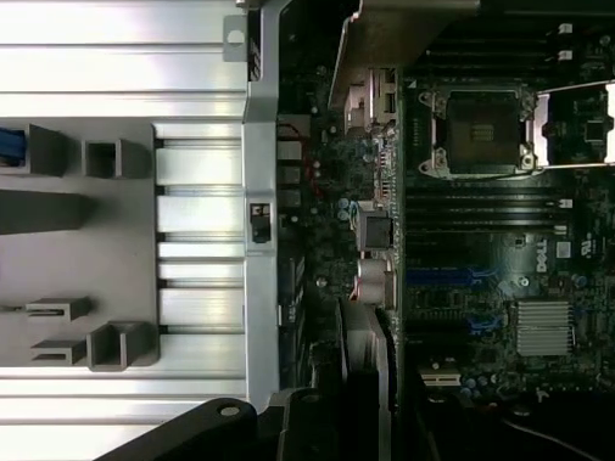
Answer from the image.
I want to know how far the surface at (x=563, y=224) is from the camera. Around 14.6 inches
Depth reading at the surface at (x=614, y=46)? Around 14.5 inches
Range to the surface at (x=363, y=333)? Around 5.2 inches
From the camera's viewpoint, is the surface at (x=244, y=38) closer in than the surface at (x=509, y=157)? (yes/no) Yes
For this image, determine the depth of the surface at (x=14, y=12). Around 16.3 inches
